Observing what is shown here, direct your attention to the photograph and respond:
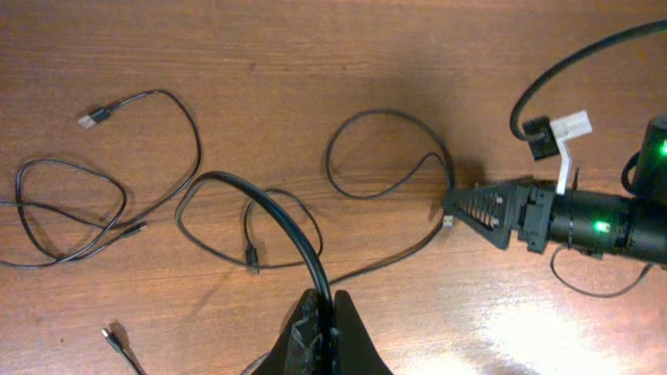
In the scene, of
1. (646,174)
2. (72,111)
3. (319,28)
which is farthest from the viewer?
(319,28)

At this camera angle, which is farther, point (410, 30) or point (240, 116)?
point (410, 30)

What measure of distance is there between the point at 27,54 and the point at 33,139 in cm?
9.7

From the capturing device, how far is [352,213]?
16.04 inches

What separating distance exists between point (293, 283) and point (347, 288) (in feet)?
0.206

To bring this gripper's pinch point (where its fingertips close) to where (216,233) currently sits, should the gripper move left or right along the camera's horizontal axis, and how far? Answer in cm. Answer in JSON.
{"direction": "left", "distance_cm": 13.0}

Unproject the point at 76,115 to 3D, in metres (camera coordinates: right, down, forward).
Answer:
(-0.284, -0.080, 0.369)

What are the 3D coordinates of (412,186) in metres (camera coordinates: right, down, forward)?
(0.098, -0.001, 0.426)

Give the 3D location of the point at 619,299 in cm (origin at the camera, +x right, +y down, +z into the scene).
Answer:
(38.8, 15.2, 45.5)

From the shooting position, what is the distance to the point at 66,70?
1.225ft

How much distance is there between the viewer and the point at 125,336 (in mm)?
345

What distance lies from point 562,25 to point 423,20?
227mm

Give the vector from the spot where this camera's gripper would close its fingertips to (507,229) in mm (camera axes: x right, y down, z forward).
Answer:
(163, 5, 221)

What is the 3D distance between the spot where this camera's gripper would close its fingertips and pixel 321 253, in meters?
0.302

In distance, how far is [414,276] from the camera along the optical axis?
0.409 meters

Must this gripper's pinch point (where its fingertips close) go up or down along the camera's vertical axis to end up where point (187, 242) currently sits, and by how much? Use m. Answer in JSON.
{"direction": "down", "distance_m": 0.026}

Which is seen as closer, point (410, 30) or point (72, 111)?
point (72, 111)

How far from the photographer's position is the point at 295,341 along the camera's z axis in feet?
0.214

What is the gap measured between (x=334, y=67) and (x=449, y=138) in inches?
6.95

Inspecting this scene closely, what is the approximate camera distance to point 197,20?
408mm

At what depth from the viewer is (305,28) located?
1.419 ft

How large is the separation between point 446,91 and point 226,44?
0.950 ft

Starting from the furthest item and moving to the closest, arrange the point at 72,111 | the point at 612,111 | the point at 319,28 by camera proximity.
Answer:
the point at 612,111 > the point at 319,28 > the point at 72,111

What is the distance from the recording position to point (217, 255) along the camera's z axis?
0.372 m

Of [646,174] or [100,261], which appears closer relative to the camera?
[646,174]

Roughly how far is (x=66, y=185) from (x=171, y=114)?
132 mm

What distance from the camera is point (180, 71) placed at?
39.6 cm
